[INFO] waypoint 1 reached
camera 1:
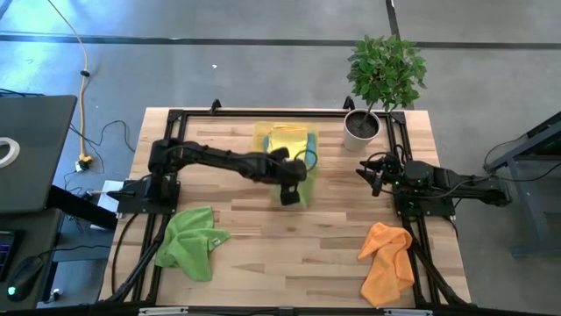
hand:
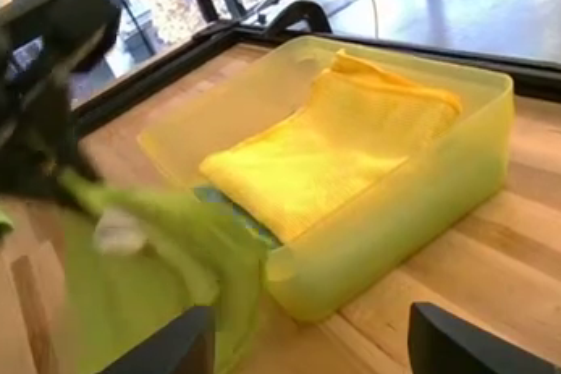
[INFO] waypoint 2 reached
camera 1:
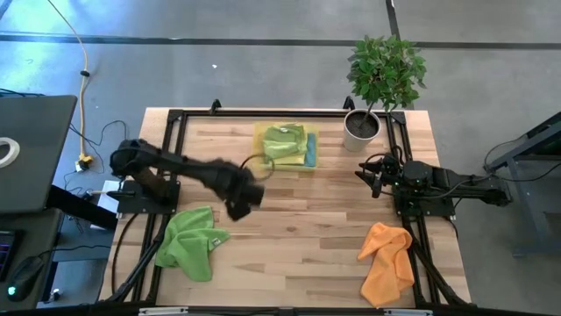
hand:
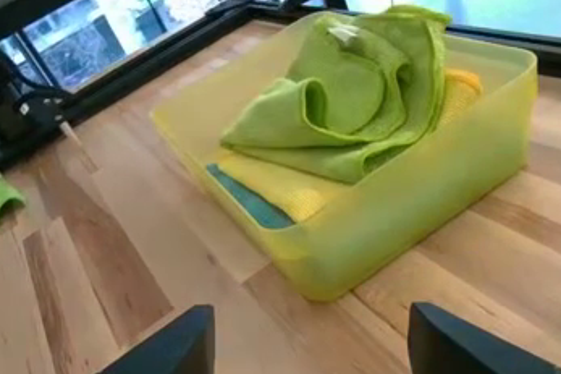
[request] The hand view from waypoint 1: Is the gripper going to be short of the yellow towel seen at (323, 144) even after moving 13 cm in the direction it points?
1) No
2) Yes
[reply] 2
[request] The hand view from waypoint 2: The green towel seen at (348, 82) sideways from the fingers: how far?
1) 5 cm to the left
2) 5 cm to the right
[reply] 2
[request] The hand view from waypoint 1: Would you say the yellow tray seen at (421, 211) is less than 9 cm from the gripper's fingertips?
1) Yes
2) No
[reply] 2
